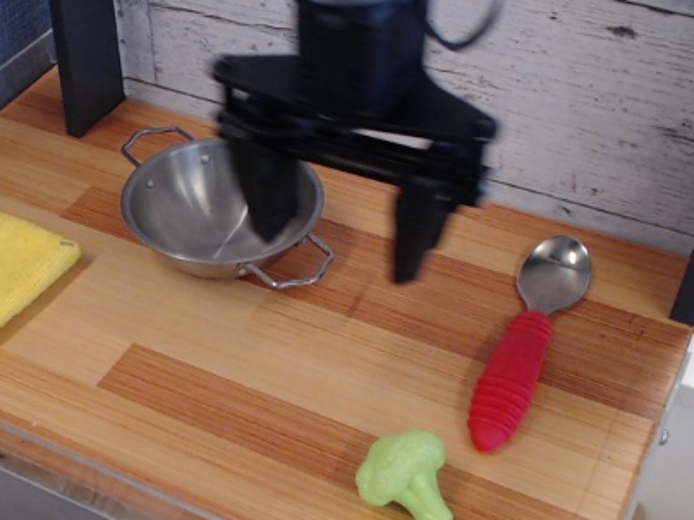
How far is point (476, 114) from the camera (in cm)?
33.7
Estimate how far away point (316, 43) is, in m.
0.325
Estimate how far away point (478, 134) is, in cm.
32.9
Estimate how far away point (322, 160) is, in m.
0.366
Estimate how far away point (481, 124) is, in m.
0.333
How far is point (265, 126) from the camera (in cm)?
36.8
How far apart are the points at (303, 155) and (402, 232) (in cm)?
4.5
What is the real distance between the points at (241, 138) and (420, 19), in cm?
7.2
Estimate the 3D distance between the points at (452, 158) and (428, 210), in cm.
1.9
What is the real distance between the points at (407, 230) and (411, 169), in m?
0.022
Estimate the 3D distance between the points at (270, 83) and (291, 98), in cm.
1.2
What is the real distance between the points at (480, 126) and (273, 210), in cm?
8.8
